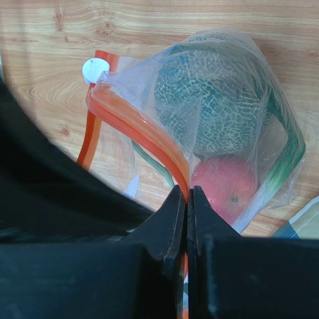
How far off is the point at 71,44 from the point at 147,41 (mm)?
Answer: It's about 132 mm.
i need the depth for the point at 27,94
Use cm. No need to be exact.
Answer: That's 51 cm.
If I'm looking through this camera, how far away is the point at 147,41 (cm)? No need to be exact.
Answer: It's 39 cm away.
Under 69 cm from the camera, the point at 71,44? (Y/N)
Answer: Y
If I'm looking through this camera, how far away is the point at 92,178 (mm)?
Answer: That's 150 mm.
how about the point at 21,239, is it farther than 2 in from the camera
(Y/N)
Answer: Y
